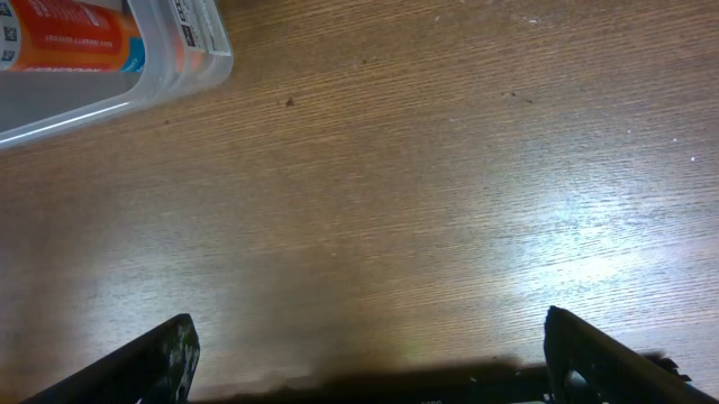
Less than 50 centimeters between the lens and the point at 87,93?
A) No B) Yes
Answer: B
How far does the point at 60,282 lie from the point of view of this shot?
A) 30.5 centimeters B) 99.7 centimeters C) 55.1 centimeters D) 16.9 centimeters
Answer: A
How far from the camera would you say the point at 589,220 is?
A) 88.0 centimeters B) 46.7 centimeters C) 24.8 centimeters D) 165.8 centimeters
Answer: C
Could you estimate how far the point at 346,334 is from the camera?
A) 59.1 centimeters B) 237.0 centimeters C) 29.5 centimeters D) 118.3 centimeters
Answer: C
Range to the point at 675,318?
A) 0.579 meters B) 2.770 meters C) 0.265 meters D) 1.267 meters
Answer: C
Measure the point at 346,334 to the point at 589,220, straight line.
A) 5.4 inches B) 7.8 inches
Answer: B
